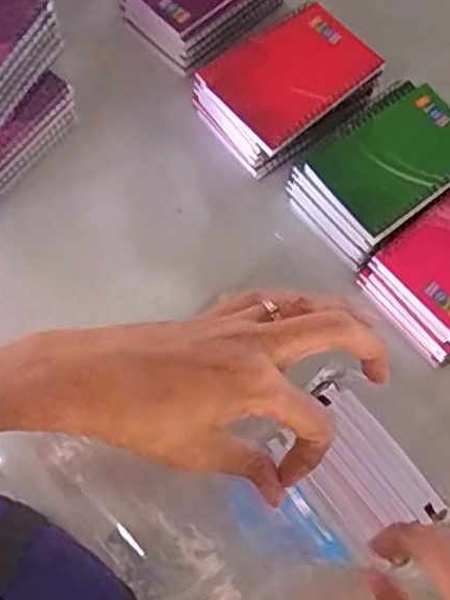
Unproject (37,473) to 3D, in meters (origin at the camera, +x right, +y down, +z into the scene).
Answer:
(-0.139, 0.128, 0.510)

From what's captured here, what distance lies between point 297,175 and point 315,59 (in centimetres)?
9.6

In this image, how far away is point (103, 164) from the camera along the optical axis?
562mm

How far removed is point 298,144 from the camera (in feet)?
1.875

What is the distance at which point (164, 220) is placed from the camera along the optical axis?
0.555 meters

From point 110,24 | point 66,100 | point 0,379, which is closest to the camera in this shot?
point 0,379

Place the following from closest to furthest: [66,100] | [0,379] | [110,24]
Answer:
[0,379]
[66,100]
[110,24]

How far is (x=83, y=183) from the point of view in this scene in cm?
55.7

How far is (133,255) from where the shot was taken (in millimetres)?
545

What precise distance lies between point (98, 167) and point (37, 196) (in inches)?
2.17

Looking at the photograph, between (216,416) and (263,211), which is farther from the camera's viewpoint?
(263,211)

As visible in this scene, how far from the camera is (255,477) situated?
34.6 cm

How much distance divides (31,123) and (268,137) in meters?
0.183

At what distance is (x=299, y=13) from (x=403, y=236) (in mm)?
210

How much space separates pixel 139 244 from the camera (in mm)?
548

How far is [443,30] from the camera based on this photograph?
62.8 cm

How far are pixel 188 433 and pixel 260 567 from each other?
225 millimetres

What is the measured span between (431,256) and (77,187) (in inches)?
11.14

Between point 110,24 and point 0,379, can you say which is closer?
point 0,379

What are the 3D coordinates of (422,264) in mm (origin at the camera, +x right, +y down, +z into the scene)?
(146, -27, 518)

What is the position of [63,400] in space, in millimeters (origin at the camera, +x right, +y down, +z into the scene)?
(-70, 44, 300)

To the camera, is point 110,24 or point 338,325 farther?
point 110,24

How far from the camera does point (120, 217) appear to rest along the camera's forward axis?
1.802ft
